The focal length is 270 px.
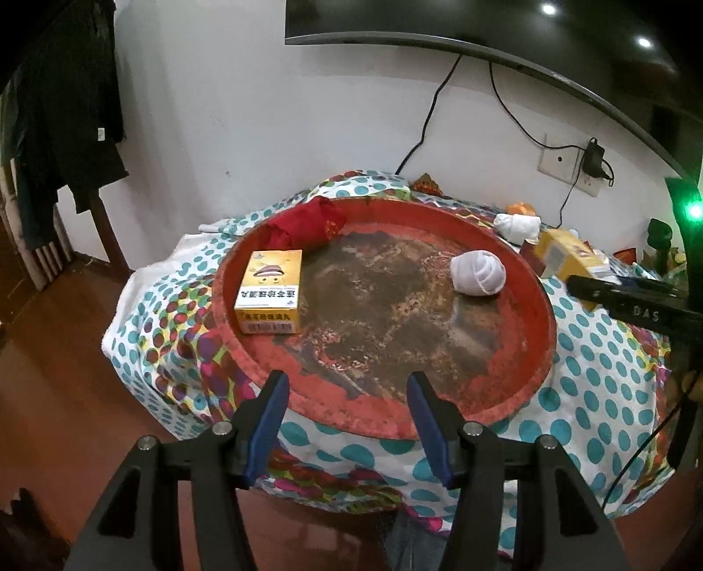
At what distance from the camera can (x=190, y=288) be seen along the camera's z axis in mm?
406

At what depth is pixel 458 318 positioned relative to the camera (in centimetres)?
24.6

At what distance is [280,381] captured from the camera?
4.17 inches

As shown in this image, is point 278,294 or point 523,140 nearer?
point 278,294

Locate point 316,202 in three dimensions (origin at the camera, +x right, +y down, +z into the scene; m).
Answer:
(-0.034, -0.111, 0.282)

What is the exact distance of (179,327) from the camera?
351 mm

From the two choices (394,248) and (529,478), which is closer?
(529,478)

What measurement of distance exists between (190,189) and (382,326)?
78.4cm

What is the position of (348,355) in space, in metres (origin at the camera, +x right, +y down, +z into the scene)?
(0.001, 0.041, 0.209)

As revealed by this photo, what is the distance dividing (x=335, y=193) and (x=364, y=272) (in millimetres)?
211

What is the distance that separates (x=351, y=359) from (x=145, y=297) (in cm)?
45.0

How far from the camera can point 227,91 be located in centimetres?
46.1

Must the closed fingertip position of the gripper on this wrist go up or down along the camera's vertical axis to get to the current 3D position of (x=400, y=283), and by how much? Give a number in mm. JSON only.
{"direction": "up", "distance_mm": 56}

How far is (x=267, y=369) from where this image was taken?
19.5 centimetres

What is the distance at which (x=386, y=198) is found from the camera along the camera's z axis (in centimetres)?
36.0

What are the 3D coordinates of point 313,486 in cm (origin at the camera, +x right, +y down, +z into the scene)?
(-3.8, 21.0, 25.9)

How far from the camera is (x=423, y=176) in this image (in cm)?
49.7

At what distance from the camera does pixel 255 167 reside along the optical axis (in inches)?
23.37

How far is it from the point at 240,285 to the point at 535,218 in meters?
0.43

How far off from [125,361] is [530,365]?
0.56 meters

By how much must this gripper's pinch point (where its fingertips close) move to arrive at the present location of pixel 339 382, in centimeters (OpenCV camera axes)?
(-0.5, 2.3, 6.0)

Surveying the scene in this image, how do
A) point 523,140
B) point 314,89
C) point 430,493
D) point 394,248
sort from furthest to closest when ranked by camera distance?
point 314,89 > point 523,140 > point 394,248 > point 430,493

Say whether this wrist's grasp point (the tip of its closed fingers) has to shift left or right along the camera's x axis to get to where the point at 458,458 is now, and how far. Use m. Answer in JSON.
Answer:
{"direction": "right", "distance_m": 0.033}

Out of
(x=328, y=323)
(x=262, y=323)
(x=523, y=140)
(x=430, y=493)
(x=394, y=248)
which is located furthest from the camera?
(x=523, y=140)

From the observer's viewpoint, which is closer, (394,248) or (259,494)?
(394,248)

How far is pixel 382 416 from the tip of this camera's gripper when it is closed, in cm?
6.4

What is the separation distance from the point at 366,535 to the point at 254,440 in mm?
759
